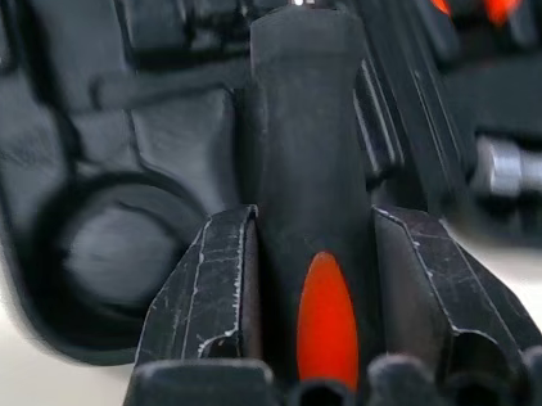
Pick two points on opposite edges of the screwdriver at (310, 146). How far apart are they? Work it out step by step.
Actual size ≈ 2.1 cm
Opposite edges: (258, 149), (358, 144)
Size in pixels = √((358 − 258)² + (149 − 144)²) = 100 px
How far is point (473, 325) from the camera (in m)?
0.063
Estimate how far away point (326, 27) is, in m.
0.107
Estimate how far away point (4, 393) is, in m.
0.138
